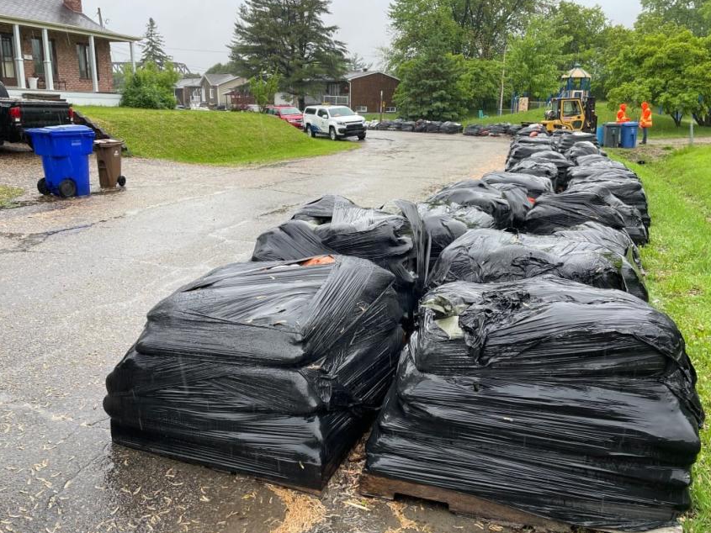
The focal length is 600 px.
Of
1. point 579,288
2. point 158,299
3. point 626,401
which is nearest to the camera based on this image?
point 626,401

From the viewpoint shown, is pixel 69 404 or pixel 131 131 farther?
pixel 131 131

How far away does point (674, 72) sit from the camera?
1058 inches

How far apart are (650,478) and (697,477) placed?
0.59m

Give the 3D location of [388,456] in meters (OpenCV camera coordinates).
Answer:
(0.13, 0.75, 2.38)

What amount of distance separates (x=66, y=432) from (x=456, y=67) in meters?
43.7

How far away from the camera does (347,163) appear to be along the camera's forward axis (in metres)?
16.8

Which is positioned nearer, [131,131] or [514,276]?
[514,276]

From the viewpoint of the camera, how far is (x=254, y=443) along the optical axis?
8.08ft

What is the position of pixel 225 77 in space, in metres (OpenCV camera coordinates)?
(-17.17, -24.88, 78.43)

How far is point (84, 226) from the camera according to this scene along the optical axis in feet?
25.4

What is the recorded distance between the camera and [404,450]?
236 centimetres

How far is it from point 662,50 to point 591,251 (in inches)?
1134

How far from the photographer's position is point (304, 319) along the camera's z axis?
2.47 meters

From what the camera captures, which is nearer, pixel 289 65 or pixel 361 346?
pixel 361 346

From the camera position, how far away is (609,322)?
222cm

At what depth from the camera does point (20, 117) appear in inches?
495

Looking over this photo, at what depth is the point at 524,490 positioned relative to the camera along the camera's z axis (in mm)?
2214

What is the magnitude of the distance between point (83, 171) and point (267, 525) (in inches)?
356

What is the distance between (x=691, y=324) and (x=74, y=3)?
30.9 meters

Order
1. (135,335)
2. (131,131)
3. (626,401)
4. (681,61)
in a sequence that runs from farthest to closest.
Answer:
(681,61) > (131,131) > (135,335) > (626,401)

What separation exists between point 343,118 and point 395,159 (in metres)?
8.84

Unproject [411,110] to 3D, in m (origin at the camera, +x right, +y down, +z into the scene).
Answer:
(3.94, -11.09, 42.20)
